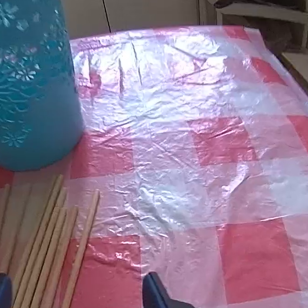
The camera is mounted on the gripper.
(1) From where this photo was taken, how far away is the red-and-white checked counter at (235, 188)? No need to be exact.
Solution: Roughly 22 cm
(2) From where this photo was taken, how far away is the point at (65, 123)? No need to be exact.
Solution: Roughly 23 cm
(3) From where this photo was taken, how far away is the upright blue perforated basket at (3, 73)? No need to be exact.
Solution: Roughly 16 cm
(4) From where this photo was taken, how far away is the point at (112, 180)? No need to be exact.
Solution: Roughly 23 cm
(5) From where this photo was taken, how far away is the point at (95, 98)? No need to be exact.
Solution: Roughly 30 cm
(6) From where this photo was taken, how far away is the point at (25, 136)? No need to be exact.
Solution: Roughly 21 cm
